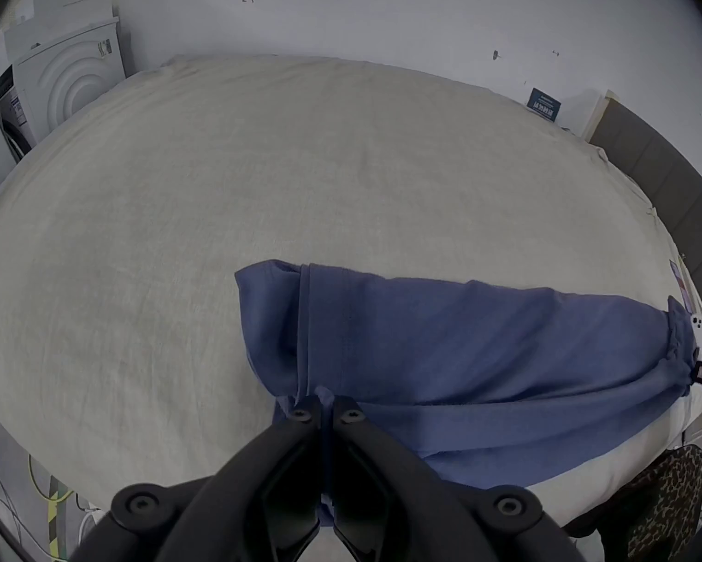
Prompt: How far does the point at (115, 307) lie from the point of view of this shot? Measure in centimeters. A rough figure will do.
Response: Around 12 centimeters

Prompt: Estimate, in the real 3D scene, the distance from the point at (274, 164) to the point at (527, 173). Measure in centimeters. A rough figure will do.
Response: Around 36 centimeters

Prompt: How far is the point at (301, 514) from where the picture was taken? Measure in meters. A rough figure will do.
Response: Around 0.07 meters

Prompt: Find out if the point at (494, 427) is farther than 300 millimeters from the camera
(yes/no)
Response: No

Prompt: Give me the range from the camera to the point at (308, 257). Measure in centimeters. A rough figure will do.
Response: Around 17 centimeters

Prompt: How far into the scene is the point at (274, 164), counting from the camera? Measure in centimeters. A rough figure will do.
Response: Around 22 centimeters

